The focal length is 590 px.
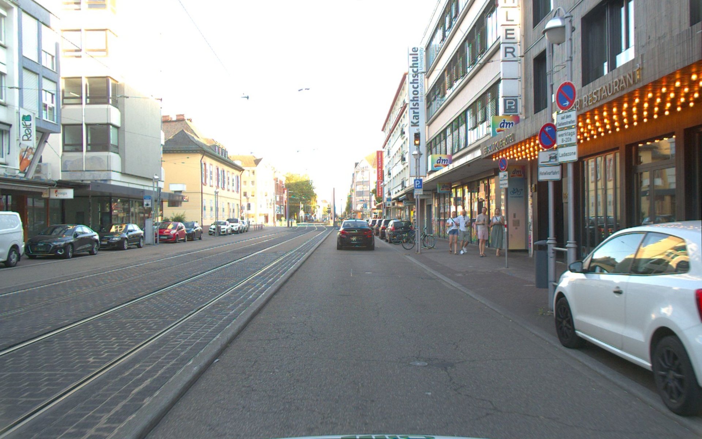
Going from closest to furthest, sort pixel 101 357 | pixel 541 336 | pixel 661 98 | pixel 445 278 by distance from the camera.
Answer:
pixel 101 357, pixel 541 336, pixel 661 98, pixel 445 278

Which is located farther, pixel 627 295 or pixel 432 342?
pixel 432 342

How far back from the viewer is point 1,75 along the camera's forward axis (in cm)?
2920

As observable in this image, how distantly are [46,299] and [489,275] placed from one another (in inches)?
410

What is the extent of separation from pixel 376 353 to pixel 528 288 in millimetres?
6749

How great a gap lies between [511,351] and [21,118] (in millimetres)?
29981

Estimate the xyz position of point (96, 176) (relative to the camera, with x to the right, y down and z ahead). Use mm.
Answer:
(-18554, -2639, 42038)

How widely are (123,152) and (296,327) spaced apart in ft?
130

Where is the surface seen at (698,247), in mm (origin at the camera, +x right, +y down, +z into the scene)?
(2730, 238, 4714)

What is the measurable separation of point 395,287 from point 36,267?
15349mm

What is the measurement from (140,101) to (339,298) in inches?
1619

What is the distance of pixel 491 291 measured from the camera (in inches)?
488

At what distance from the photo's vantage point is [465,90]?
1295 inches

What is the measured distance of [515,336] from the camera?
7748mm

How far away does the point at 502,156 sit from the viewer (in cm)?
2075

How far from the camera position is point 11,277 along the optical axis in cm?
1796

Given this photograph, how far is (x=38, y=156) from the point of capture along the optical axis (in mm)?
33707

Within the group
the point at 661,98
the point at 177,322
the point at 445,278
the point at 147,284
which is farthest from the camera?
the point at 445,278

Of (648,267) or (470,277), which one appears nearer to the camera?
(648,267)

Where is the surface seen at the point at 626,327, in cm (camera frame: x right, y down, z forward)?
(256, 101, 560)

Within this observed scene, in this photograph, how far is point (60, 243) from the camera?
2574 centimetres

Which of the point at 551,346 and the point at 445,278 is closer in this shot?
the point at 551,346

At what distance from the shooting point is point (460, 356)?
21.9ft
